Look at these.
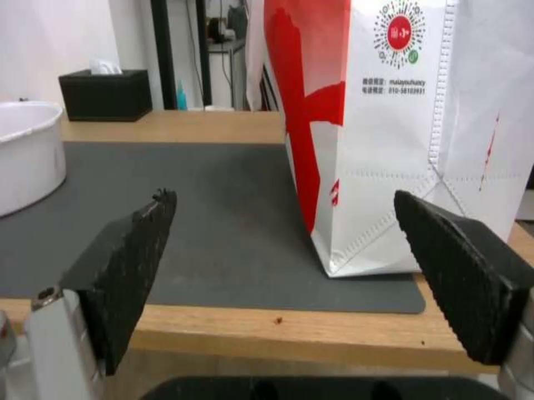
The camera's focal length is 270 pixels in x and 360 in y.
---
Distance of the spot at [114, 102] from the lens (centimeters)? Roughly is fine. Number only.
75
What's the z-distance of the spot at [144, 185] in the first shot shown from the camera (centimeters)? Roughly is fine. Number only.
48
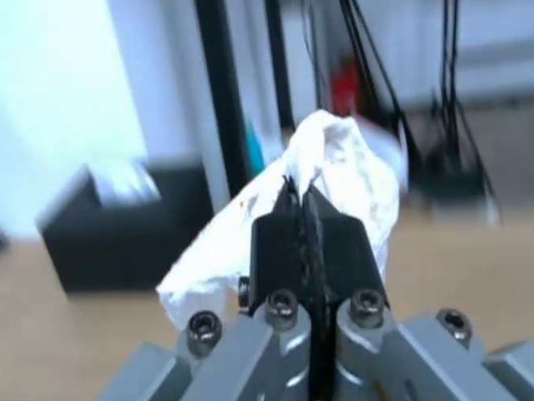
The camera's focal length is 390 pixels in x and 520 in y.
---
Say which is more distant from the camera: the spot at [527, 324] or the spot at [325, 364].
spot at [527, 324]
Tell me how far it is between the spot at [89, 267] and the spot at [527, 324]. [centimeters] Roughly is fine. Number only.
51
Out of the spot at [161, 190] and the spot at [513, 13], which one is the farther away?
spot at [513, 13]
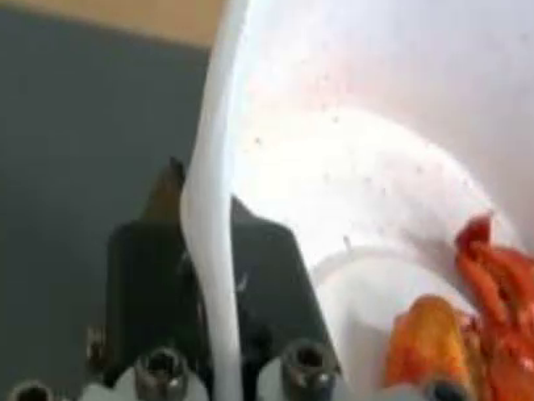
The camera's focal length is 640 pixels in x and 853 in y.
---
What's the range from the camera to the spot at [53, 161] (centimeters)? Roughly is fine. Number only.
38
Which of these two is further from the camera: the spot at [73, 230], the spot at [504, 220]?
spot at [73, 230]
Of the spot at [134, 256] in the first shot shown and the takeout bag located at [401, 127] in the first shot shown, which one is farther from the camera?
takeout bag located at [401, 127] in the first shot shown
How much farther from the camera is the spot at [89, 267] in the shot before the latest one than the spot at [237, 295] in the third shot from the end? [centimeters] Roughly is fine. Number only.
21
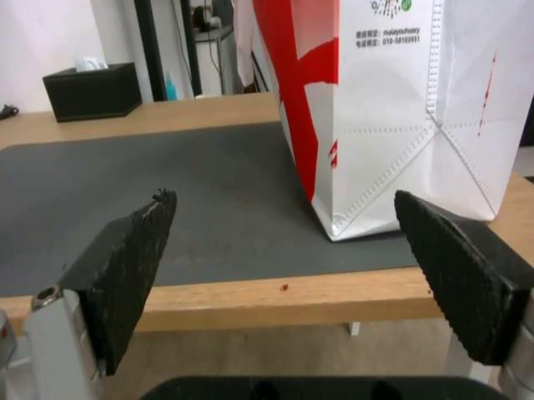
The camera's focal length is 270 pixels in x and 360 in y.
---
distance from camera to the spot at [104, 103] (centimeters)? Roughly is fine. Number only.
74
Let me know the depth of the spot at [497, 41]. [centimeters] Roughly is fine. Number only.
25
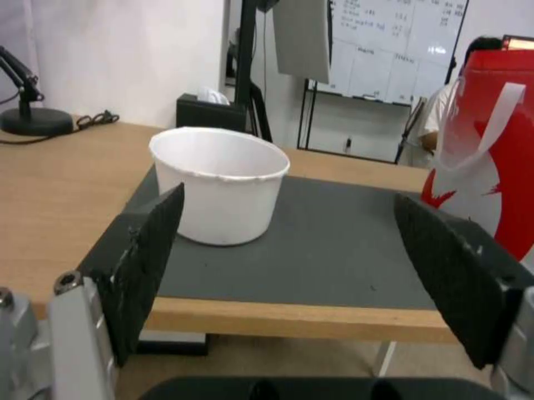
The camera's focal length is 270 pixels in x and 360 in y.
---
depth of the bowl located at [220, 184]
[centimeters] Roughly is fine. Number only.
36
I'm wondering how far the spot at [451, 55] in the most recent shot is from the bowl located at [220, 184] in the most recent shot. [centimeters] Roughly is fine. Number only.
363
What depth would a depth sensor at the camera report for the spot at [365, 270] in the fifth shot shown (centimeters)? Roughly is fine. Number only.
42
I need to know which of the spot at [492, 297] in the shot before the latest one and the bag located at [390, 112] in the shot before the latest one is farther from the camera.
bag located at [390, 112] in the shot before the latest one
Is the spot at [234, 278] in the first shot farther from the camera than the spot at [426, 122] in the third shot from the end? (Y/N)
Y.
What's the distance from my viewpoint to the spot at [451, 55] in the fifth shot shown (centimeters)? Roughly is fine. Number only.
302
